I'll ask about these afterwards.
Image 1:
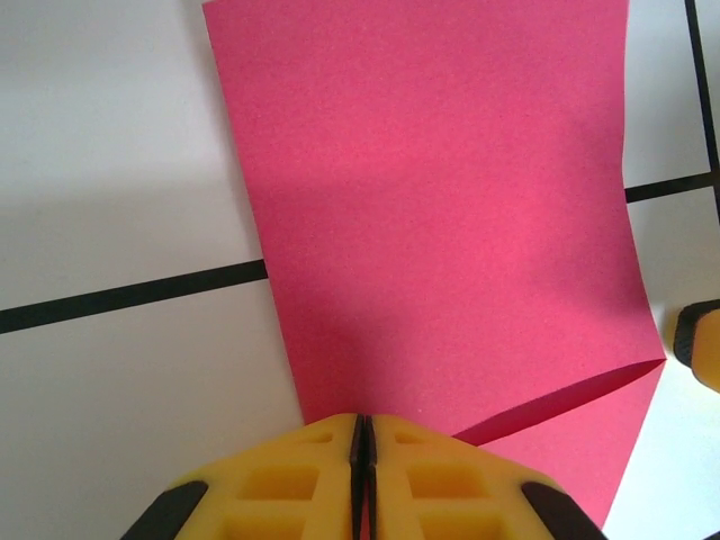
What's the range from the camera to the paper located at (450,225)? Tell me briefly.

The paper located at (450,225) sits 10.1 centimetres from the camera.

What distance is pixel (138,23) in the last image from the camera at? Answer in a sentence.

The depth of pixel (138,23) in the last image is 8.3 centimetres.

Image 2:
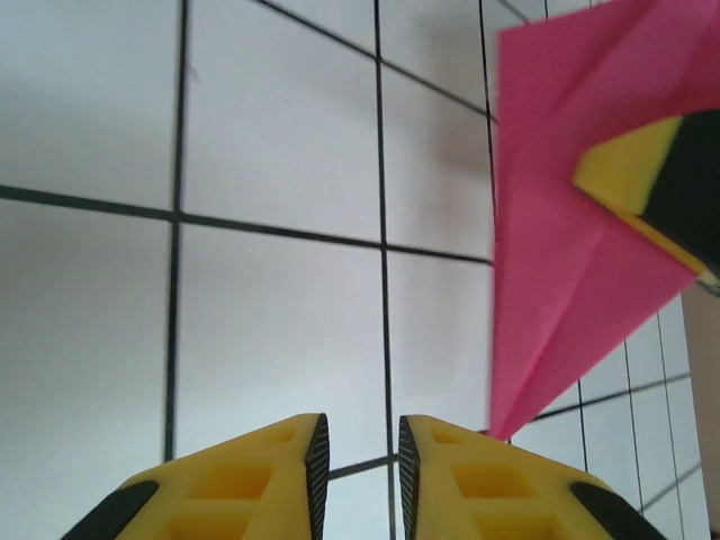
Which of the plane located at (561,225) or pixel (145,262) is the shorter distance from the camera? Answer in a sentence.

From the camera's viewpoint, the closer of the plane located at (561,225) and pixel (145,262) is pixel (145,262).

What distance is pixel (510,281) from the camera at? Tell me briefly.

Pixel (510,281) lies at roughly 18.6 centimetres from the camera.

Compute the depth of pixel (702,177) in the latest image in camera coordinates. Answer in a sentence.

Pixel (702,177) in the latest image lies at roughly 14.0 centimetres from the camera.

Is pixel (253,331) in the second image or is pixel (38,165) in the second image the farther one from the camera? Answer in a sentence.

Out of pixel (253,331) in the second image and pixel (38,165) in the second image, the one further from the camera is pixel (253,331) in the second image.

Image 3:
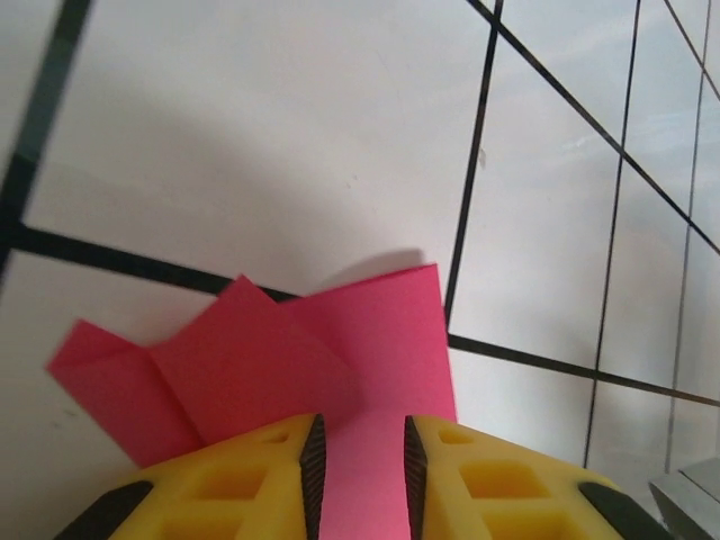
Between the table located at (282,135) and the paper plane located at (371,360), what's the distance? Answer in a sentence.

Taking depth into account, the table located at (282,135) and the paper plane located at (371,360) are 5.5 centimetres apart.

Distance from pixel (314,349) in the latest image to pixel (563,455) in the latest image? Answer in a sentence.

The vector from pixel (563,455) in the latest image to pixel (314,349) in the latest image has a length of 12.3 centimetres.

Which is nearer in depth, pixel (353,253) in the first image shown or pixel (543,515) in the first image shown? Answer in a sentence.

When pixel (353,253) in the first image shown and pixel (543,515) in the first image shown are compared by distance to the camera, the closer is pixel (543,515) in the first image shown.

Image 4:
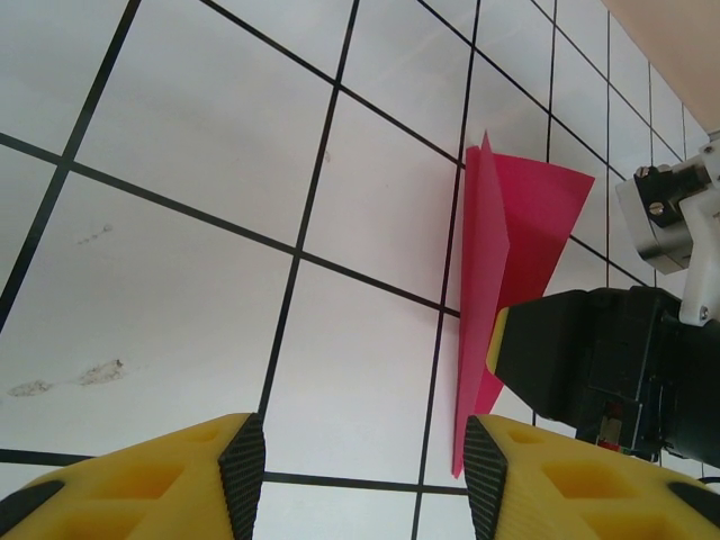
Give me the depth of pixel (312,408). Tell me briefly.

Pixel (312,408) lies at roughly 20.6 centimetres from the camera.

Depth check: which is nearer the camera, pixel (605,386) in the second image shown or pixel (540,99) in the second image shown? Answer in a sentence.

Out of pixel (605,386) in the second image shown and pixel (540,99) in the second image shown, closest to the camera is pixel (540,99) in the second image shown.

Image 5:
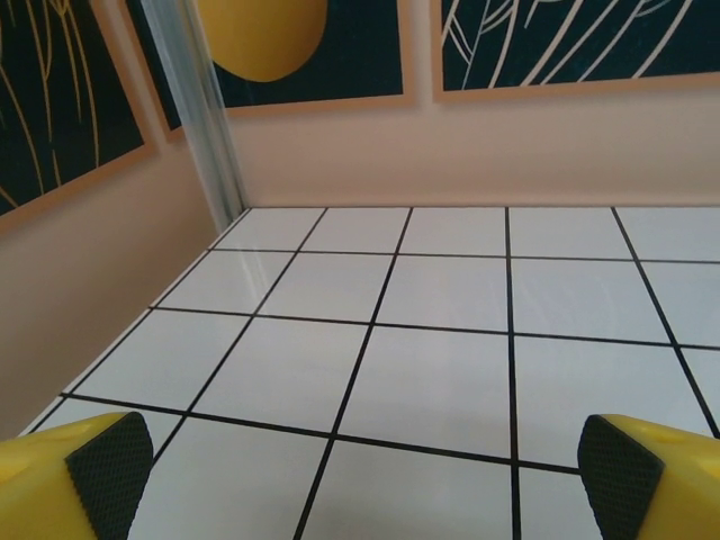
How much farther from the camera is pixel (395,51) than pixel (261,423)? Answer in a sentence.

The difference in camera distance, pixel (395,51) minus pixel (261,423), is 17.3 centimetres.

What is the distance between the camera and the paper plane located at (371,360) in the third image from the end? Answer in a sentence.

The paper plane located at (371,360) in the third image from the end has a depth from the camera of 10.8 centimetres.

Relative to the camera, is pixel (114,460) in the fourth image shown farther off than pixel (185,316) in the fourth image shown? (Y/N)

N

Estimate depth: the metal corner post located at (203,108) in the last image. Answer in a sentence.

In camera coordinates, the metal corner post located at (203,108) in the last image has a depth of 50.2 centimetres.

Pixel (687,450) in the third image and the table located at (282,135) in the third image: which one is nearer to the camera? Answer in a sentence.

Between pixel (687,450) in the third image and the table located at (282,135) in the third image, the one that comes first in depth is the table located at (282,135) in the third image.

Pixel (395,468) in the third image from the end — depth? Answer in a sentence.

The estimated depth of pixel (395,468) in the third image from the end from the camera is 11.2 centimetres.

